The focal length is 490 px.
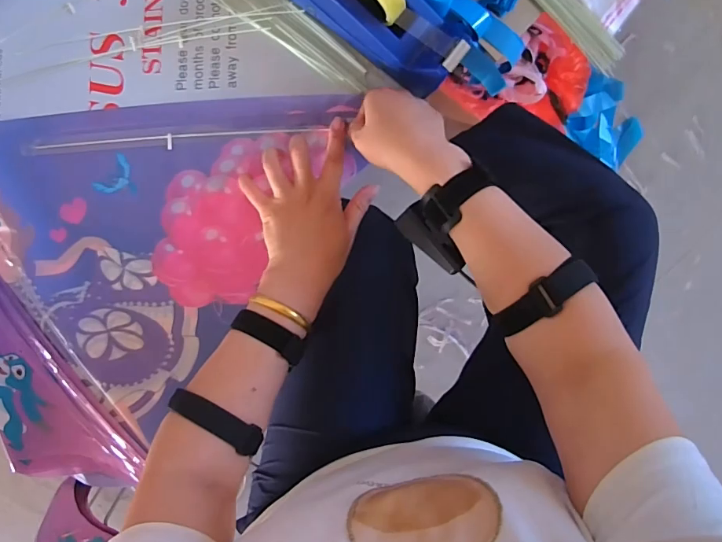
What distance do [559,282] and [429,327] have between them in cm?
73.1

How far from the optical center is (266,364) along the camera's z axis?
0.39 m

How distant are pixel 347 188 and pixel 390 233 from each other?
0.07m

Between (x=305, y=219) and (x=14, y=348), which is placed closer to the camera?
(x=305, y=219)

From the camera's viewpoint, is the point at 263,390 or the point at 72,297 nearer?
the point at 263,390

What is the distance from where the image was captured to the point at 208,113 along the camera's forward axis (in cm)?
46.0

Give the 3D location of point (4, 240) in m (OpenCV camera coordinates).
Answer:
(-0.429, -0.022, 0.472)

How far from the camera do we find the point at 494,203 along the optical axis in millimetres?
350

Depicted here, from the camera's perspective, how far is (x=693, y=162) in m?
1.00

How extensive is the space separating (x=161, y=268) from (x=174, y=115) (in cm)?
17.0

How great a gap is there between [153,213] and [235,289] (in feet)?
0.41

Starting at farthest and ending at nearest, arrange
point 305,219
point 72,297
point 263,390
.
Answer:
point 72,297 > point 305,219 > point 263,390

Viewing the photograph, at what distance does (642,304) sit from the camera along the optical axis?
41.8cm

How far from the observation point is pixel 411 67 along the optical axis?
415mm

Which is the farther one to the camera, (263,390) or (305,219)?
(305,219)

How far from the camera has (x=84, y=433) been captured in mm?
548

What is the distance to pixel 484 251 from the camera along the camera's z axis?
0.35 meters

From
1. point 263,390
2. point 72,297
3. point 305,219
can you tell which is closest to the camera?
point 263,390

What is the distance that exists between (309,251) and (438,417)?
27.1 centimetres

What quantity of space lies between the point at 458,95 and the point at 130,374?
2.283ft

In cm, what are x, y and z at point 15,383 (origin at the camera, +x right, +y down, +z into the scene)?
(-45.4, 17.1, 51.8)

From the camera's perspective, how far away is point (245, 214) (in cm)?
50.5

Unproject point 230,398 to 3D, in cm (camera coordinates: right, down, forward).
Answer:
(-9.9, 10.2, 36.4)
